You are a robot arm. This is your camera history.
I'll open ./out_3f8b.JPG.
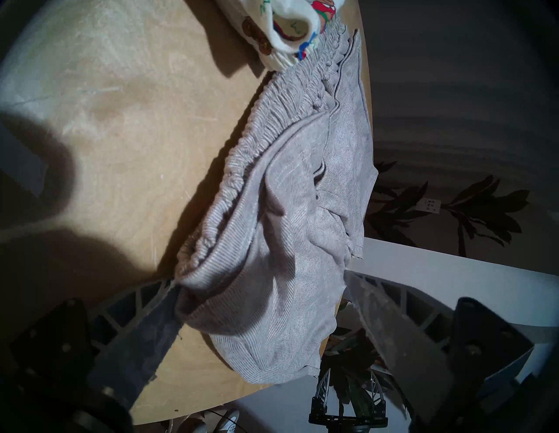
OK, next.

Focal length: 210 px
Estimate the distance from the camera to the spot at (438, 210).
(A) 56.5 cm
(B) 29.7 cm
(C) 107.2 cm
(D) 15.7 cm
(C)

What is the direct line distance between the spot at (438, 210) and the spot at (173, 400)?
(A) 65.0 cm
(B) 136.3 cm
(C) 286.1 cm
(B)

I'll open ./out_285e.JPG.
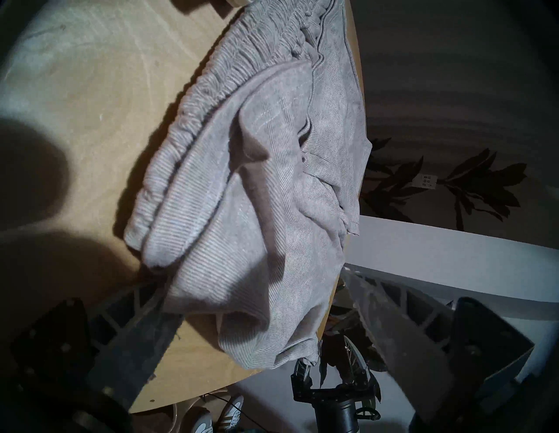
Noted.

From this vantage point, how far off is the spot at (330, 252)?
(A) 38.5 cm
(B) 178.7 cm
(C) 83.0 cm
(A)

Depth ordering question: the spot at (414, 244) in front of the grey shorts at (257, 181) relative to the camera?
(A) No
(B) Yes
(A)

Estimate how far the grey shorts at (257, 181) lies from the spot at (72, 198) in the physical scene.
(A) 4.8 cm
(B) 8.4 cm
(B)

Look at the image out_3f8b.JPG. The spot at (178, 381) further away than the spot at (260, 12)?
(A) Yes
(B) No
(A)

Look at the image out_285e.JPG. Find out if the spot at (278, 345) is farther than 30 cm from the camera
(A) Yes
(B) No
(B)

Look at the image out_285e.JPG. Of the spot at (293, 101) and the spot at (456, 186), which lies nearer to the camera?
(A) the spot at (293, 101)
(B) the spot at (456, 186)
(A)

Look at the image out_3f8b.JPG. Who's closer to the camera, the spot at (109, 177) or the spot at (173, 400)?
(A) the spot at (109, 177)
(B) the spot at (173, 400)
(A)

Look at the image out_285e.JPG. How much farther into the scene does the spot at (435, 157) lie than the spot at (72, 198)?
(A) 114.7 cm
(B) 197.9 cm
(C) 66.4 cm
(A)

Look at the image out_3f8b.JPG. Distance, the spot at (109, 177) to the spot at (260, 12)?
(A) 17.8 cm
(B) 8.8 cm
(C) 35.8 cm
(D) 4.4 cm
(B)

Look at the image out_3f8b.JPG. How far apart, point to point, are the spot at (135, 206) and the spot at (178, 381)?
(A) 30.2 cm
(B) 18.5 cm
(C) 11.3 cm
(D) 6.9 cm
(C)

